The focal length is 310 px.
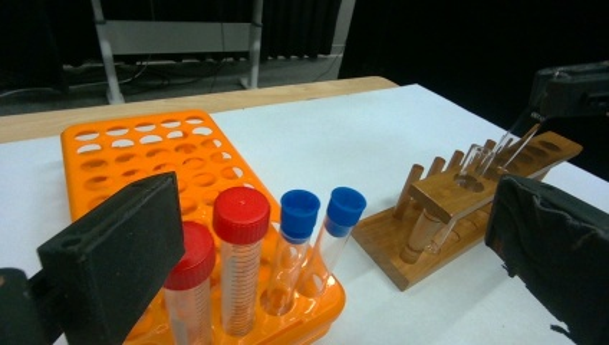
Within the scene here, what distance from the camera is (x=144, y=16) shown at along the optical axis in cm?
167.9

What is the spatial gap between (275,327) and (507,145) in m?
0.209

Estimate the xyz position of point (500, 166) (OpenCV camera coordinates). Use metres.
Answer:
(0.156, -0.006, 0.247)

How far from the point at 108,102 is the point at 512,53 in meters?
1.747

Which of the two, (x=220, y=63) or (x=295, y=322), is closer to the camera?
(x=295, y=322)

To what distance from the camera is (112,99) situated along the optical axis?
1.520 m

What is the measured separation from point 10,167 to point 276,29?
2274 millimetres

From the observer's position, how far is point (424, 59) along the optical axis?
119.6 cm

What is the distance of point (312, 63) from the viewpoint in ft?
8.381

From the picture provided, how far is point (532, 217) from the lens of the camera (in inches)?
2.75

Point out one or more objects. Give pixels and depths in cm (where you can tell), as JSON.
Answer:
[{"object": "wooden rack", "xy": [445, 197], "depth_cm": 20.9}, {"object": "tube", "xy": [494, 154]}]

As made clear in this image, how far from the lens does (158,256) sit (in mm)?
73

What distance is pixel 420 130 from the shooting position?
1.588ft

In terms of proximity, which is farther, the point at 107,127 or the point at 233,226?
the point at 107,127

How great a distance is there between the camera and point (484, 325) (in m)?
0.234

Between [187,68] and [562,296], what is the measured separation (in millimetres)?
2258

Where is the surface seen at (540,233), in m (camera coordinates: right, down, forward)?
(0.052, 0.013, 0.068)

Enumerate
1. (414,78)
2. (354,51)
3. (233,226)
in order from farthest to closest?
(354,51)
(414,78)
(233,226)
